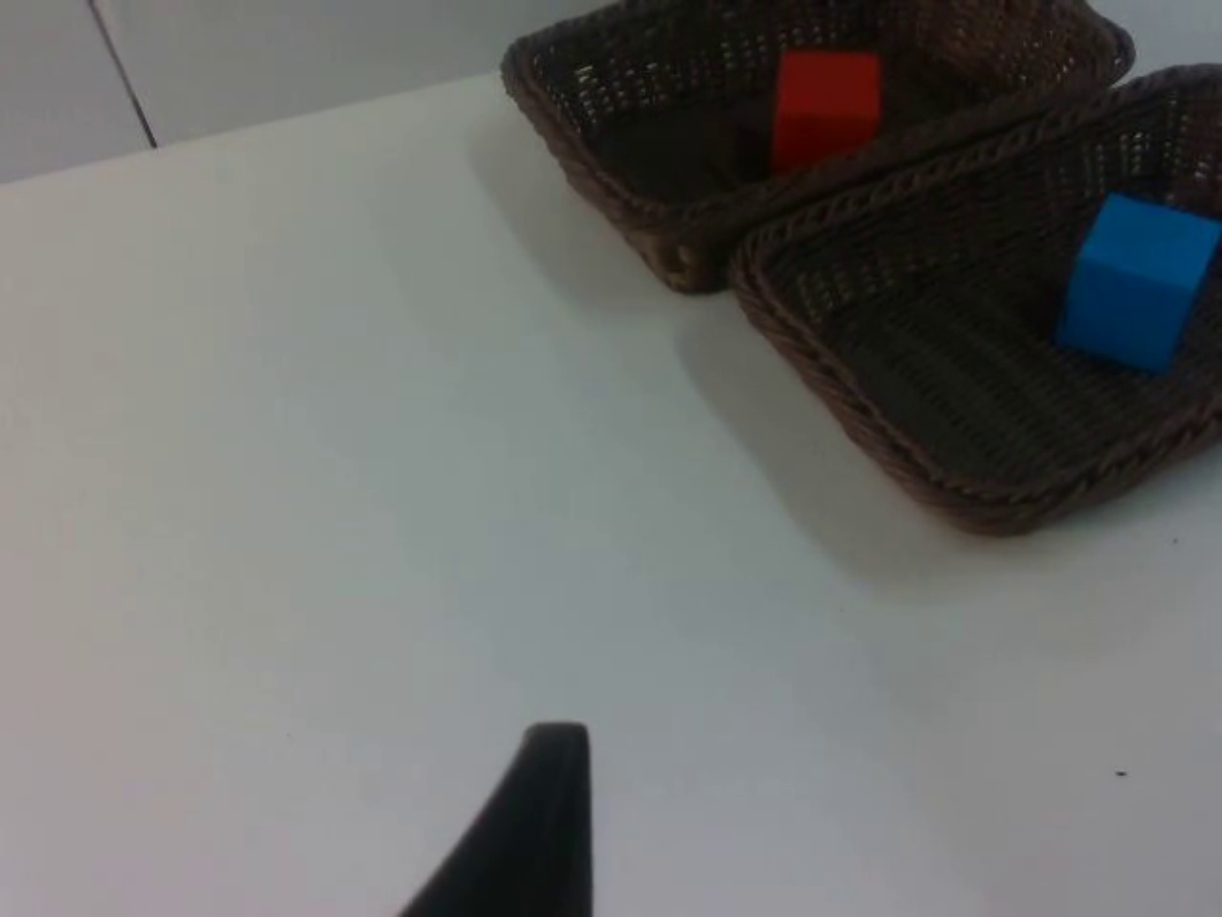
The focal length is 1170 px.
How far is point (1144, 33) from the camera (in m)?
0.72
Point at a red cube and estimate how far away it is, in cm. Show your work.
Position in the image: (829, 94)
Opposite edges: (776, 112), (879, 112)
Apparent size = 879 - 776 = 103 px
Physical size ~ 5.0 cm
Distance from the camera = focal length * physical size / apparent size = 1170 * 5.0 / 103 = 56.8 cm
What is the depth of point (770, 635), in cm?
46.3
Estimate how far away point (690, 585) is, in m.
0.48
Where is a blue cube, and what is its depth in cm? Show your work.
Position in the image: (1142, 258)
Opposite edges: (1115, 359), (1160, 207)
Apparent size = sqrt((1160 - 1115)**2 + (359 - 207)**2) = 159 px
Physical size ~ 6.7 cm
Distance from the camera = focal length * physical size / apparent size = 1170 * 6.7 / 159 = 49.3 cm
